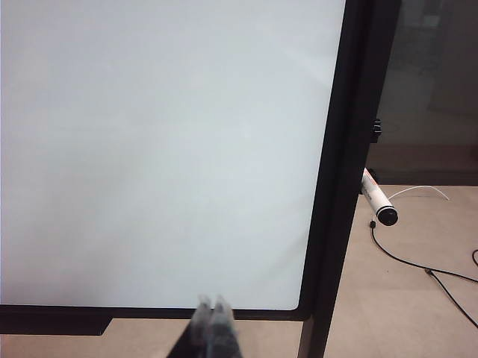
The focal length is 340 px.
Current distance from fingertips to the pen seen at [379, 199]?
about 23 centimeters
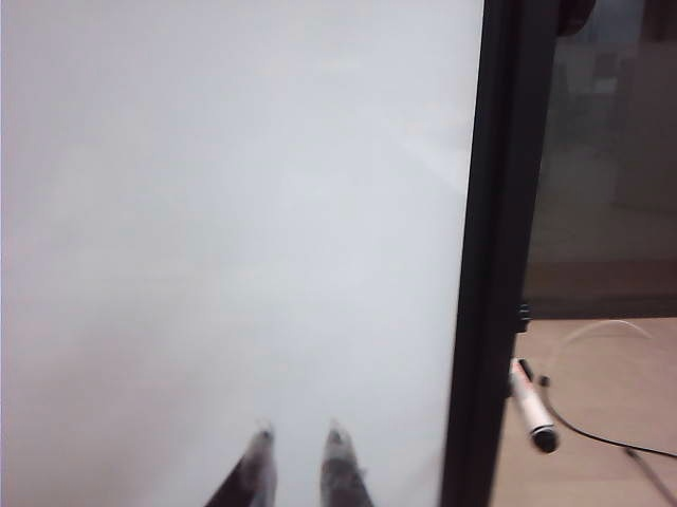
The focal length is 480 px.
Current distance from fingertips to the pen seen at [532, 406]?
about 26 centimeters
